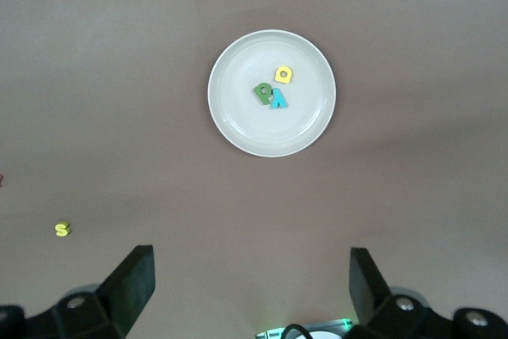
### What planar move lines the claw up with the beige plate at x=250, y=126, no forward motion? Roughly is fine.
left: 3 cm; up: 3 cm

### What depth does the camera see the beige plate at x=250, y=126 at? Roughly is fine.
55 cm

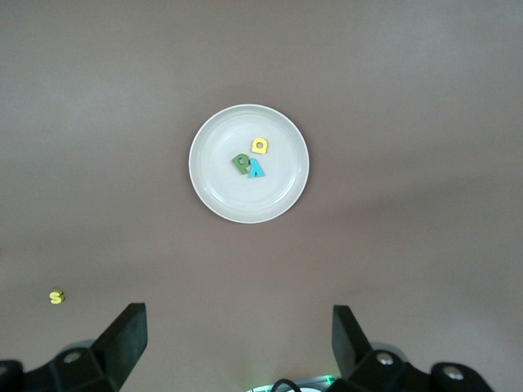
### What planar move lines the claw up with the cream-beige round plate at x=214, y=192, no forward motion? Roughly is fine.
left: 7 cm; up: 2 cm

### What depth does the camera see the cream-beige round plate at? Roughly is fine.
55 cm

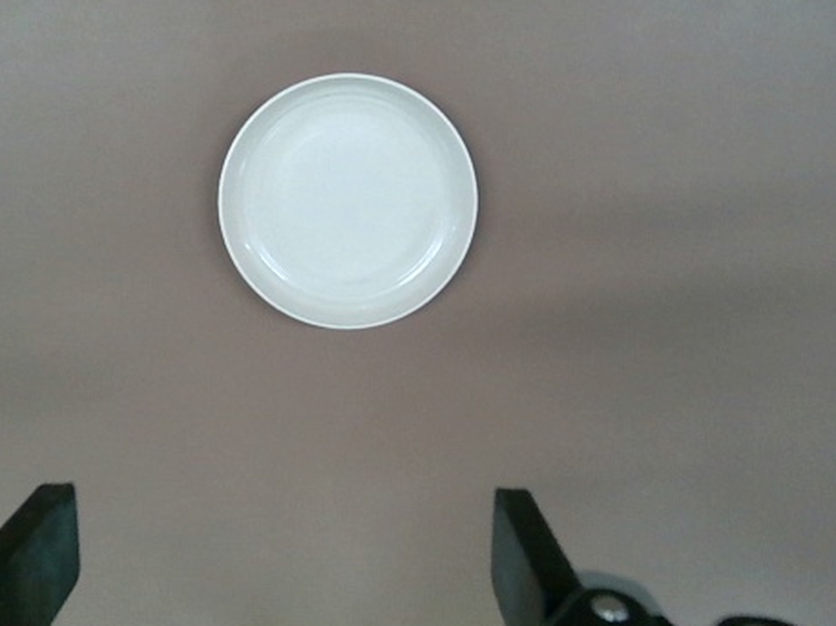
### What planar move lines the claw up with the beige plate at x=347, y=201, no forward motion? Roughly is fine.
right: 2 cm; up: 5 cm

### What depth does the camera see the beige plate at x=347, y=201 at? Roughly is fine.
56 cm

